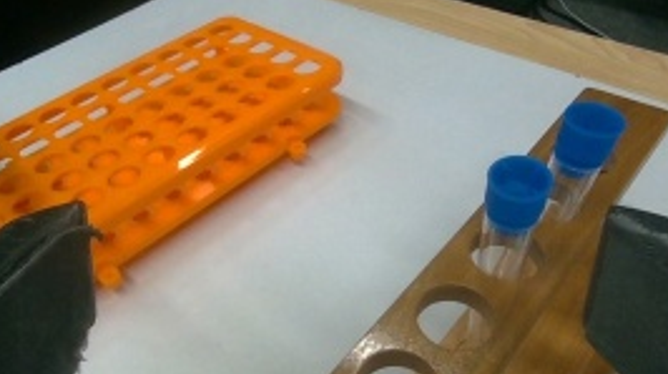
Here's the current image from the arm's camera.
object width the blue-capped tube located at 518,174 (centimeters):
1.3
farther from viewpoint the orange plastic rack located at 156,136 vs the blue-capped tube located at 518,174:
orange plastic rack
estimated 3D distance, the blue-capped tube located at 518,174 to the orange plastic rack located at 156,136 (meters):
0.213
